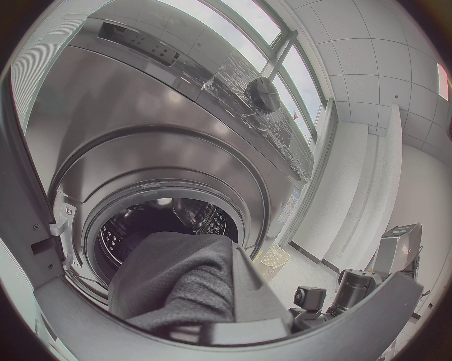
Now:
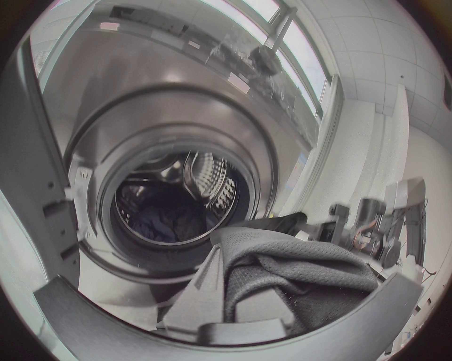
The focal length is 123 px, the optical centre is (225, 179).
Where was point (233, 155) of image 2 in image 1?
[221, 199]
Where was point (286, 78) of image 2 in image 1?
[283, 112]
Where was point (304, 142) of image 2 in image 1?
[297, 178]
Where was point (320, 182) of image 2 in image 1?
[313, 206]
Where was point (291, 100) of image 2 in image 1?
[286, 137]
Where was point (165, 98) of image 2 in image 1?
[151, 140]
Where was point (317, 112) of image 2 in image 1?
[311, 136]
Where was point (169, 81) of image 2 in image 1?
[157, 122]
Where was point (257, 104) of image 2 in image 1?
[251, 146]
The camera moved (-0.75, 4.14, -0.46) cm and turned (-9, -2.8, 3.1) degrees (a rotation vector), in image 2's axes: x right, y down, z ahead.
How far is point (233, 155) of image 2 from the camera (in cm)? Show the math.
Same point in image 1: (221, 199)
Lens distortion: small
Without the rotation = (221, 199) rotated by (9, 2.8, -3.1) degrees = (228, 180)
Parallax in y = 180 − 155 = 25 px
Pixels from centre = 180 − 179 = 1 px
Depth = (focal length × move down − pixels from centre × move ahead) ÷ parallax = (123 × 4.14 − 1 × (-0.46)) ÷ 25 = (509.22 − (-0.46)) ÷ 25 = 509.68 ÷ 25 = 20.4 cm
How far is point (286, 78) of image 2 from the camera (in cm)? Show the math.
Same point in image 1: (283, 112)
Lens distortion: too large to triangulate
Depth by eye ≈ 19.7 cm
